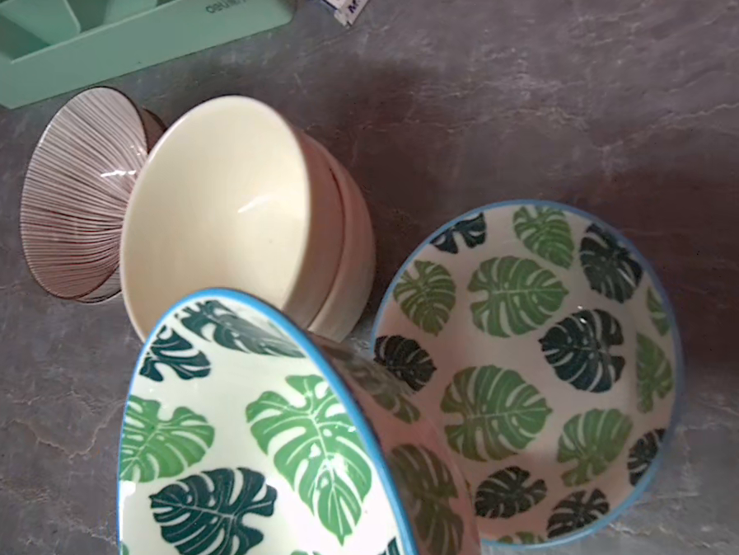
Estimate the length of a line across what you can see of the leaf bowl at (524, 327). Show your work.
Physical size ≈ 11.8 cm
Opposite edges: (458, 217), (627, 506)
Size in pixels = sqrt((627 - 458)^2 + (506 - 217)^2) = 335 px
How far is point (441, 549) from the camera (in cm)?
9.1
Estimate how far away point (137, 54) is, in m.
0.415
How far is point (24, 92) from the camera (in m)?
0.475
